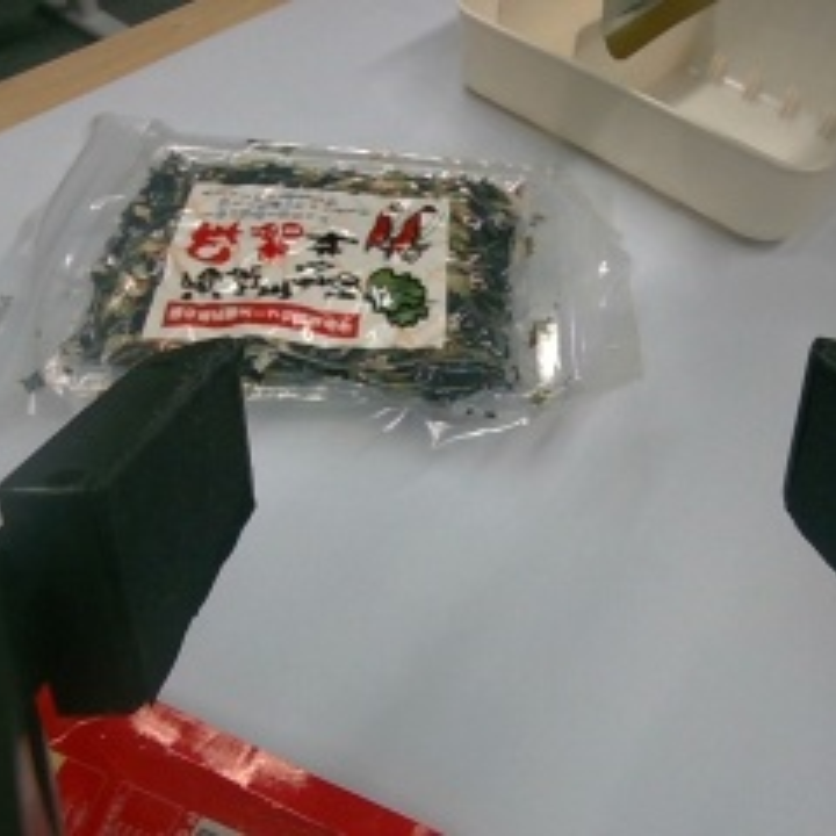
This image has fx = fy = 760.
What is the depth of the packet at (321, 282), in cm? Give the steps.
True size ≈ 26.9 cm
Edges: (5, 262), (628, 303)
Size in pixels = √((628 - 5)² + (303 - 262)²) = 624 px
Distance = focal length × true size / size in pixels = 760 × 26.9 / 624 = 32.8 cm
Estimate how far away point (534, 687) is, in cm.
24.0
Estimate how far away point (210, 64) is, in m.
0.44
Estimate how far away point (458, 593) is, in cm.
25.6
